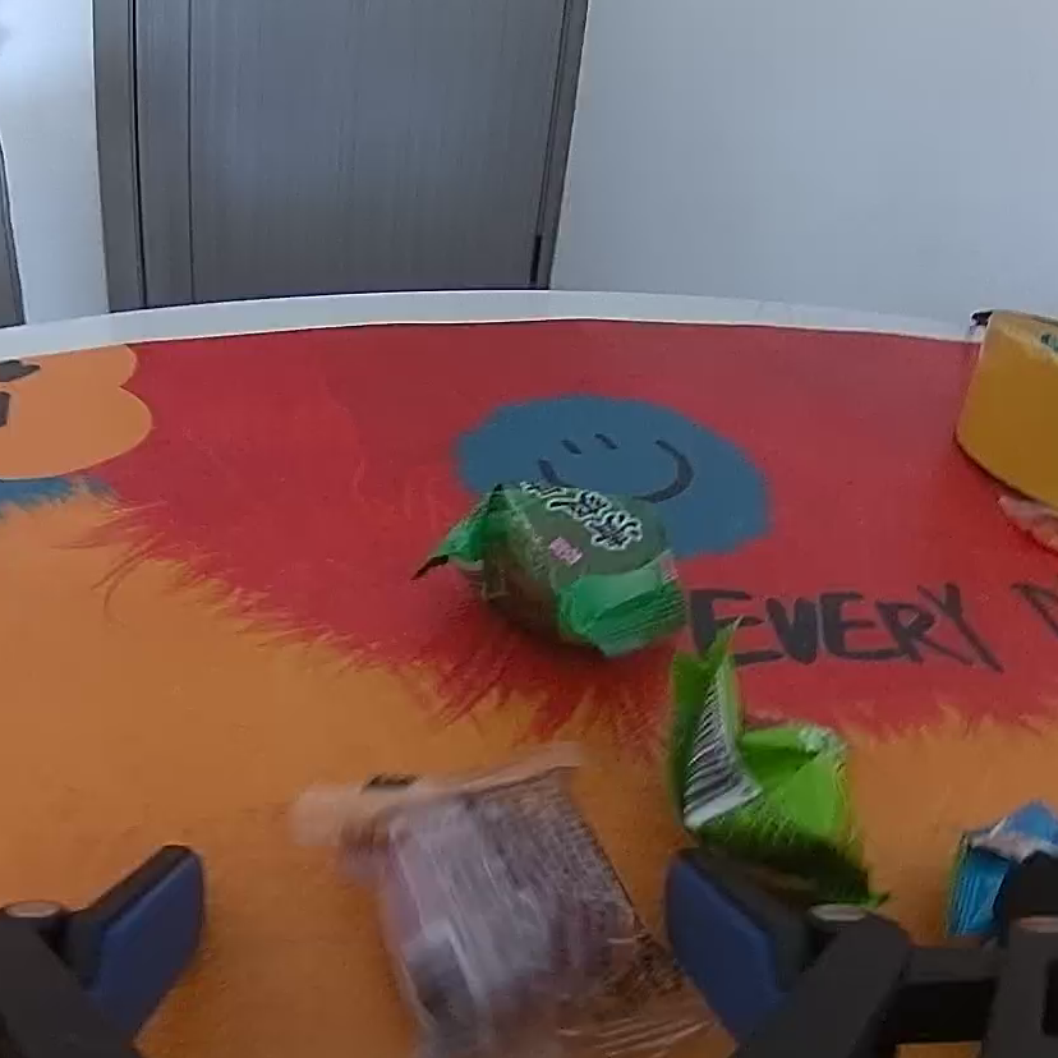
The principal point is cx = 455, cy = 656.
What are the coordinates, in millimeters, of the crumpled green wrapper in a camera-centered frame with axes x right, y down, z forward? 53, 25, 147
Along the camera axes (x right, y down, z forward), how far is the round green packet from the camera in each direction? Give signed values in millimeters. 27, -15, 189
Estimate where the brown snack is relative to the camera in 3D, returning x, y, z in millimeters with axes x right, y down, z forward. 11, 41, 133
